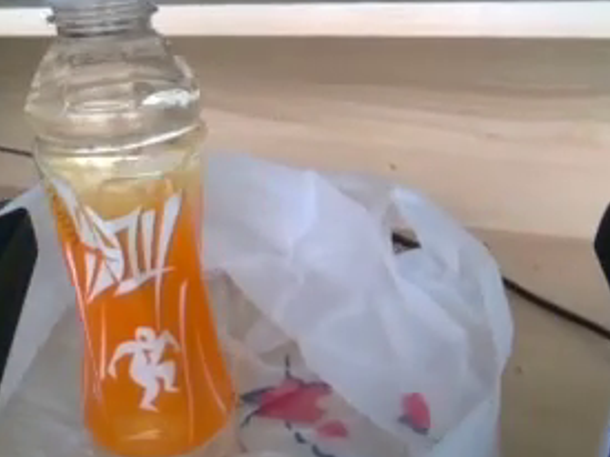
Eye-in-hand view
### Give me the depth of the bottle located at 127,282. Answer in mm.
280

### Which object lies further away from the lens, the spot at pixel 356,362 or the spot at pixel 511,109?
spot at pixel 511,109

### How far is the spot at pixel 435,280 from the bottle located at 127,282 in mm?
157

### Is it the case that the spot at pixel 480,169 is closer to the camera than the spot at pixel 435,280? Write 1 for yes and 0 for no.
0

### What's the camera depth reading for the spot at pixel 551,276 in mm?
499

### How far into the scene is the spot at pixel 542,231, counting from the camera in mm?
553

